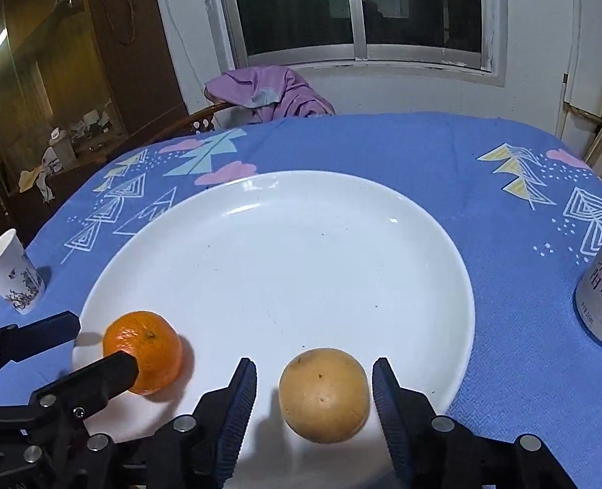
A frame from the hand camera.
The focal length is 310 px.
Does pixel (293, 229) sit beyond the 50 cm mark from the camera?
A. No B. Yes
A
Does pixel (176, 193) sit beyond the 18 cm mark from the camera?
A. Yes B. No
A
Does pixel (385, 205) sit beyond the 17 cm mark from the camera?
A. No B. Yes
B
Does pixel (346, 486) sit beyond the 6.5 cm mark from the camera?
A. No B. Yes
B
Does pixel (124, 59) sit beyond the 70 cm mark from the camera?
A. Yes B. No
A
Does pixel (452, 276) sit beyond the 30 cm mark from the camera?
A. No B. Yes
A
